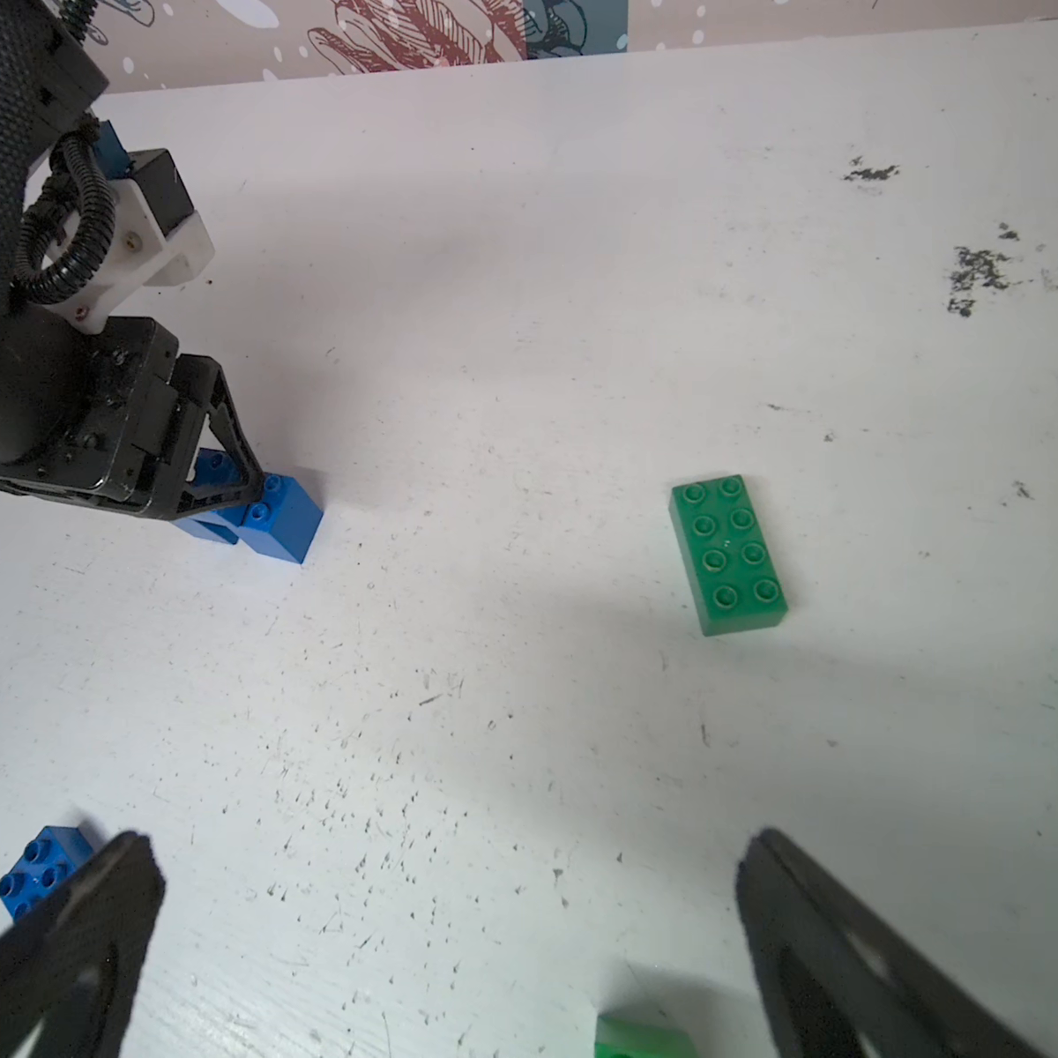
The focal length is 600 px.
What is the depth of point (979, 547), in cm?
25.7
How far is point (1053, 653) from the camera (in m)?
0.234
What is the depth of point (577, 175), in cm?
42.6
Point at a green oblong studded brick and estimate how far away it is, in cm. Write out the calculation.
Position in the image: (719, 534)
Opposite edges: (707, 480), (747, 629)
Apparent span = √((747 - 707)² + (629 - 480)²) = 154 px
Real span ≈ 6.6 cm
Distance = focal length · real span / apparent span = 600 · 6.6 / 154 = 25.7 cm
